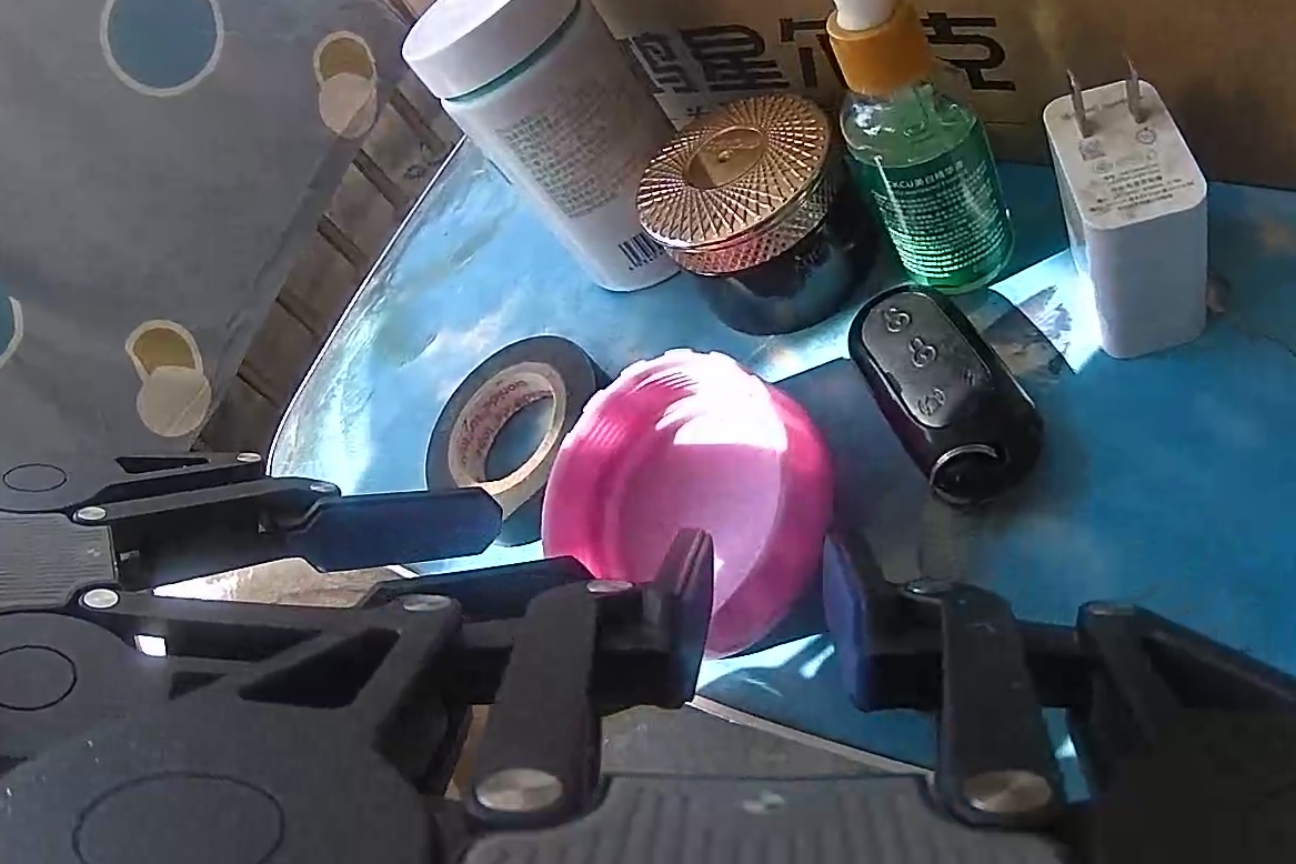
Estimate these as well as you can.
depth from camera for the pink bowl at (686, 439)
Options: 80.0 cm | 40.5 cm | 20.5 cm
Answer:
20.5 cm
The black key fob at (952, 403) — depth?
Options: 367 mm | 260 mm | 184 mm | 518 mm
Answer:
184 mm
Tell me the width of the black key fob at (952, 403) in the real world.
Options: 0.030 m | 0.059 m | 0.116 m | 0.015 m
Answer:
0.030 m
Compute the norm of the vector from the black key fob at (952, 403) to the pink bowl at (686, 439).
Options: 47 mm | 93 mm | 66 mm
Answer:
66 mm
